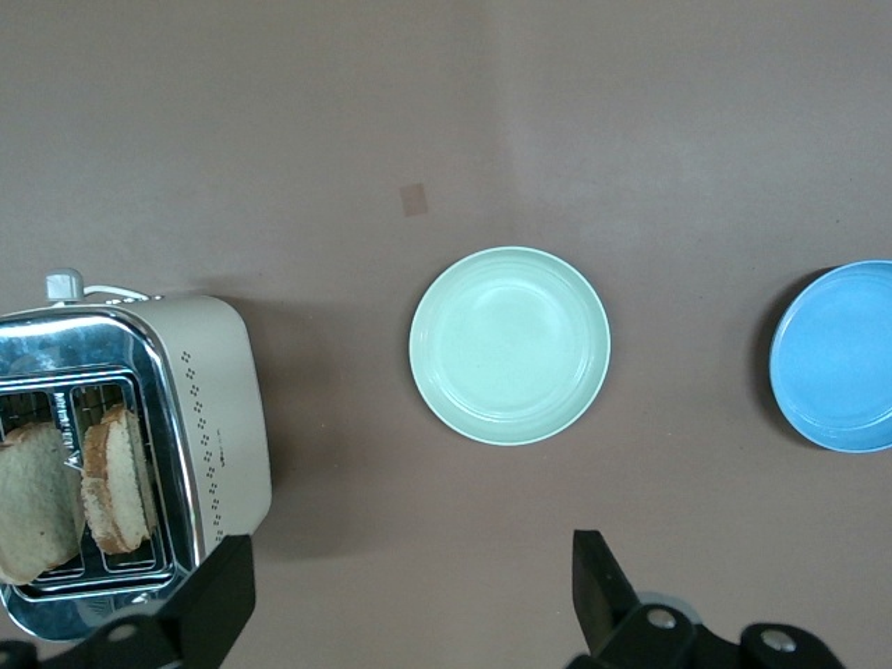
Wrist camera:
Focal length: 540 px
Question: What's the distance between the gripper's fingertips and the bread slice at (42, 514)?
[1] 36 cm
[2] 74 cm
Answer: [1] 36 cm

Question: What's the distance between the gripper's fingertips and the toaster at (172, 358)?
[1] 30 cm
[2] 19 cm
Answer: [1] 30 cm

Question: What's the distance between the gripper's fingertips and the mint-green plate at (509, 337)?
[1] 23 cm
[2] 40 cm
[3] 14 cm
[4] 68 cm
Answer: [2] 40 cm

